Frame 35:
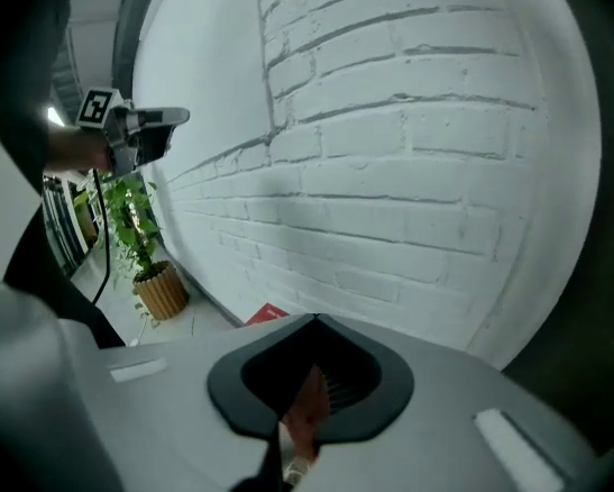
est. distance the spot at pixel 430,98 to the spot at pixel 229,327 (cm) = 145.3
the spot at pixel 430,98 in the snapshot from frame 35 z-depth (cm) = 12.6
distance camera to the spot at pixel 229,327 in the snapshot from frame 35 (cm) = 113.8
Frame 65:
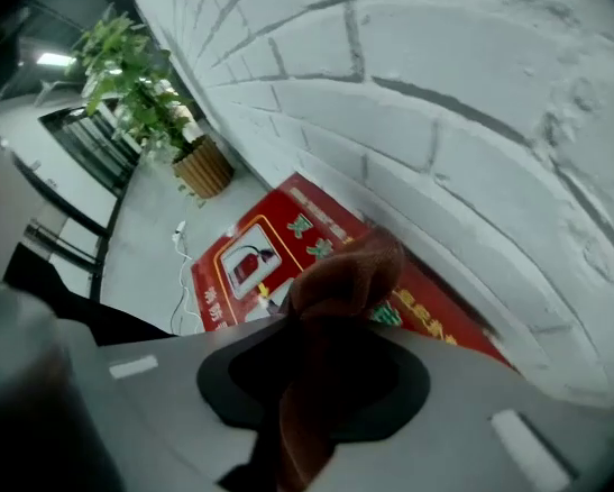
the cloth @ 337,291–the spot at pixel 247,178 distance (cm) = 139.7
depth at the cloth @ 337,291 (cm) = 9.7
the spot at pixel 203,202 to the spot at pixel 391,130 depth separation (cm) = 125.1
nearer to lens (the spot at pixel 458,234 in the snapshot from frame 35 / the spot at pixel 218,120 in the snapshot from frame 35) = spot at pixel 458,234 in the snapshot from frame 35
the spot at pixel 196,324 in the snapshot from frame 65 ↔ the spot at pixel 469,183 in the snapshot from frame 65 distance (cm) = 131.0
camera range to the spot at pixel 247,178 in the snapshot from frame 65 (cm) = 127.3
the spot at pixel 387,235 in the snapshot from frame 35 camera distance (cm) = 23.8
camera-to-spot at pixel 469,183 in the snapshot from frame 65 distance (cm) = 9.5
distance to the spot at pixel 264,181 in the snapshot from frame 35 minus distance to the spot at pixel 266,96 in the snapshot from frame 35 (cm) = 9.9
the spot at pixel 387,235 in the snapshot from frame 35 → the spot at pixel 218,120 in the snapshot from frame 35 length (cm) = 45.9
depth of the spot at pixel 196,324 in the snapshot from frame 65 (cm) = 94.6
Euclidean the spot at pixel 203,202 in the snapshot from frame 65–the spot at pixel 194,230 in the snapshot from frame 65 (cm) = 27.2
